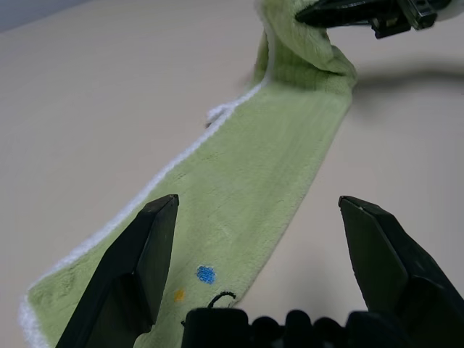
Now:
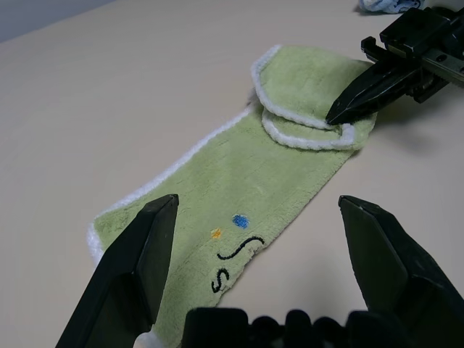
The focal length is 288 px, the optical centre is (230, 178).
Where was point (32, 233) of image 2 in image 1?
out of view
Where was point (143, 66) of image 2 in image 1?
[91, 87]
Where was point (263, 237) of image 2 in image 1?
[234, 291]
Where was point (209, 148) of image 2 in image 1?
[166, 183]
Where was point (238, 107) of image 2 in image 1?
[196, 133]
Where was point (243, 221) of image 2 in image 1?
[209, 274]
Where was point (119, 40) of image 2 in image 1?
[64, 58]
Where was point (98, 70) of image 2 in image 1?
[39, 94]
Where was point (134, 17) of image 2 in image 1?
[80, 32]
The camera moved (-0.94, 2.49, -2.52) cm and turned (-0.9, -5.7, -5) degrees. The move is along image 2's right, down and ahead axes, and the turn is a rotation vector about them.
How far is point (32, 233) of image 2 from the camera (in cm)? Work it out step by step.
In image 1: out of view, so can't triangulate
Depth ≈ 23.9 cm
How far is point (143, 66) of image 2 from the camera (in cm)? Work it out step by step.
In image 1: (91, 87)
Lens distortion: small
Corrected for the turn = (91, 87) rotated by (0.9, 5.7, 5) degrees = (132, 76)
Shift in x = 132 - 143 = -11 px
Pixels from centre = 132 - 230 = -98 px
Depth = (focal length × move right - pixels from centre × move ahead) / shift = (288 × (-0.94) - (-98) × (-2.52)) / (-11) = (-270.72 - 246.96) / (-11) = -517.68 / (-11) = 47.1 cm
